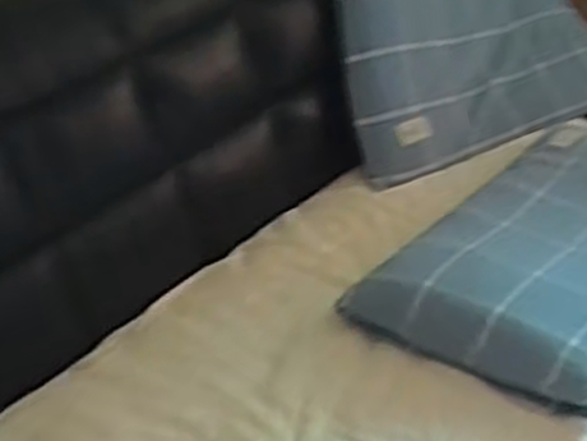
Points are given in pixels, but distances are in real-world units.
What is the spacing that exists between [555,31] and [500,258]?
0.75m

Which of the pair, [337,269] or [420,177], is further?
[420,177]

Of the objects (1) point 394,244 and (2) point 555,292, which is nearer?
(2) point 555,292

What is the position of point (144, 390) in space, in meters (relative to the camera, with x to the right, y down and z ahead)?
(-0.204, 0.236, 1.329)

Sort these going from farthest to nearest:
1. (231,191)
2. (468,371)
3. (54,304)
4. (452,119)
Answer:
(452,119)
(231,191)
(54,304)
(468,371)

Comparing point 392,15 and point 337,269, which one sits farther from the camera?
point 392,15

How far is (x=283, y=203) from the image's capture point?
1.65 metres

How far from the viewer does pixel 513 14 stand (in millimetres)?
1836

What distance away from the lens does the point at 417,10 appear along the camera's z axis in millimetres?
1716

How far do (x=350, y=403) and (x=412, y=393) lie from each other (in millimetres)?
88

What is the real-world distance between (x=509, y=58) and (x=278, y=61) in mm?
490

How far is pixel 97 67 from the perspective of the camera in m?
1.41

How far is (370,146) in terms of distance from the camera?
5.606 feet

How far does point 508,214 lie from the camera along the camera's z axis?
4.848 ft

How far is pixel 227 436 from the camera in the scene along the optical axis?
1.24 m

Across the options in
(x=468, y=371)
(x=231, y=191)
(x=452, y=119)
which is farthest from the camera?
(x=452, y=119)

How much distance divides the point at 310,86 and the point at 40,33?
503 millimetres

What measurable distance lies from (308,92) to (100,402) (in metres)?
0.66

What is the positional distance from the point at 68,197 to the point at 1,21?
24.8cm

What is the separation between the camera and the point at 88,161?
1.40 meters

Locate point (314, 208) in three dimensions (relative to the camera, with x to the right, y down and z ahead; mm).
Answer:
(38, -20, 1645)

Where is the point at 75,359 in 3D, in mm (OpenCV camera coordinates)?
(-312, 203, 1406)

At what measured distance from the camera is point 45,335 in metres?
1.38
